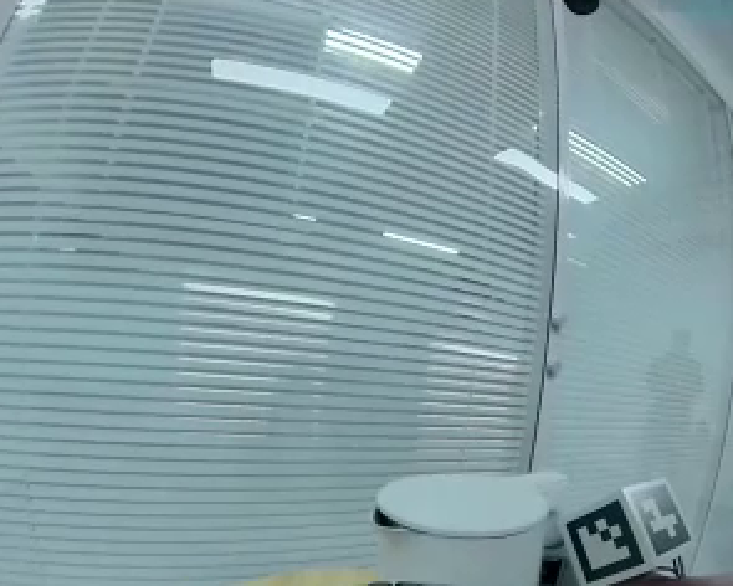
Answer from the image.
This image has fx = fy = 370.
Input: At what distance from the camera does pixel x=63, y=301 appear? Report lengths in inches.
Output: The distance between the lens and pixel x=63, y=301 is 19.1 inches.
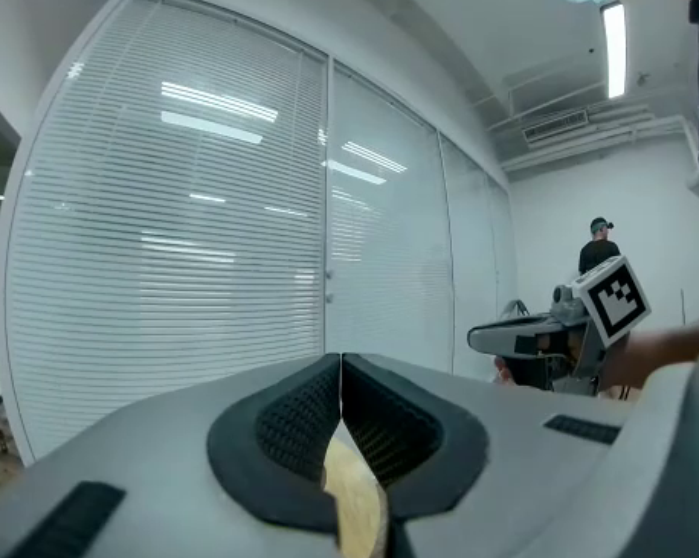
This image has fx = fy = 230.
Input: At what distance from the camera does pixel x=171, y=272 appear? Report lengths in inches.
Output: The distance between the lens and pixel x=171, y=272 is 24.2 inches.
